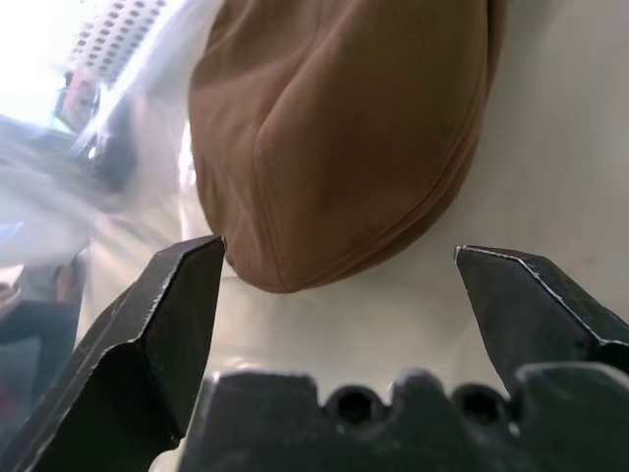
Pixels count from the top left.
* **brown cap pixel:** column 334, row 129
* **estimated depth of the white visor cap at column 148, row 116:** no white visor cap in this image
* **viewer distance to the surface at column 528, row 322:** 0.074 metres
* **the surface at column 500, row 376 camera range:** 0.085 metres
